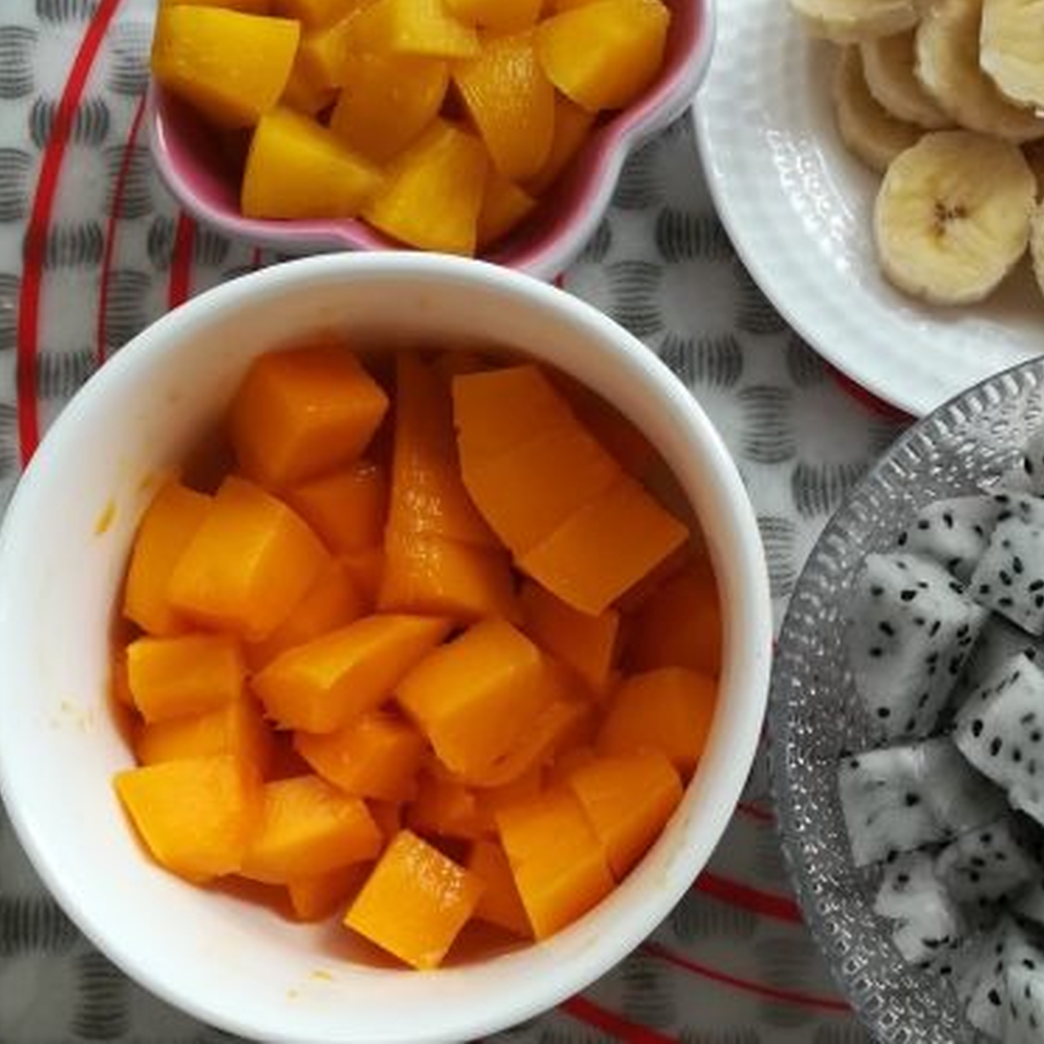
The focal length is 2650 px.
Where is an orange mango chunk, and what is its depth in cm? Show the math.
Position in the image: (429, 463)
Edge pixels: (412, 354), (440, 535)
Span in the image = √((440 - 412)² + (535 - 354)²) = 183 px
True span ≈ 2.9 cm
Distance = focal length × true span / span in the image = 2650 × 2.9 / 183 = 42.0 cm
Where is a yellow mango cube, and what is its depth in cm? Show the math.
Position in the image: (508, 104)
Edge pixels: (496, 37), (524, 177)
Span in the image = √((524 - 496)² + (177 - 37)²) = 143 px
True span ≈ 2.4 cm
Distance = focal length × true span / span in the image = 2650 × 2.4 / 143 = 44.5 cm
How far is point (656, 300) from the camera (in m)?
0.485
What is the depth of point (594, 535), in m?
0.410
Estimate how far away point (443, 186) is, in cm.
43.9
